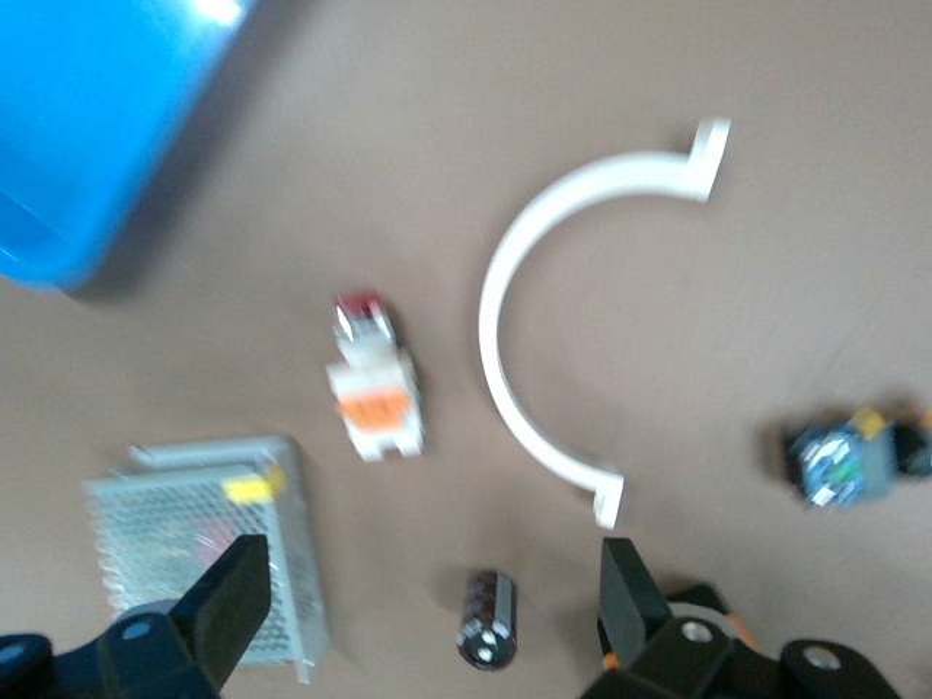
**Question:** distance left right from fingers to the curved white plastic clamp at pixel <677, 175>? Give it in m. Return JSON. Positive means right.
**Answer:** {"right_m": 0.104}

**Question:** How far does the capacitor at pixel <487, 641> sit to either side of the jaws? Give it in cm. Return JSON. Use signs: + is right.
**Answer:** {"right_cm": 1.8}

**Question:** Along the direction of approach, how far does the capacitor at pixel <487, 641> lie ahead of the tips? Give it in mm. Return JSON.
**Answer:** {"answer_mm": 101}

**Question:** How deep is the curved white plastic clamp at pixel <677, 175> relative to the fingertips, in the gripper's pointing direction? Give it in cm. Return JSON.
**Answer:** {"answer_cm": 10.3}

